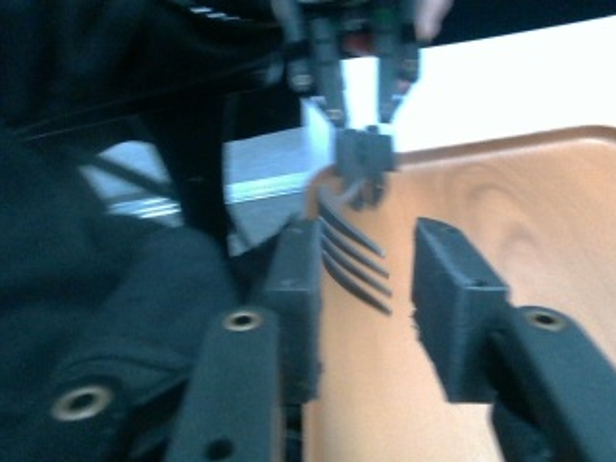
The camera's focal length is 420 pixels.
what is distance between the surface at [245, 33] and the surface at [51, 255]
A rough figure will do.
Around 23cm, point to point.
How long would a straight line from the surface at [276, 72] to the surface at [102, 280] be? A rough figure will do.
My estimate is 25cm.
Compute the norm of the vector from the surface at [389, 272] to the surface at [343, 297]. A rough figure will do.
The distance is about 4cm.
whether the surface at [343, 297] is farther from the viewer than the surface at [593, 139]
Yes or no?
no
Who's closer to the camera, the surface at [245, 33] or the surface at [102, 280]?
The surface at [102, 280] is in front.
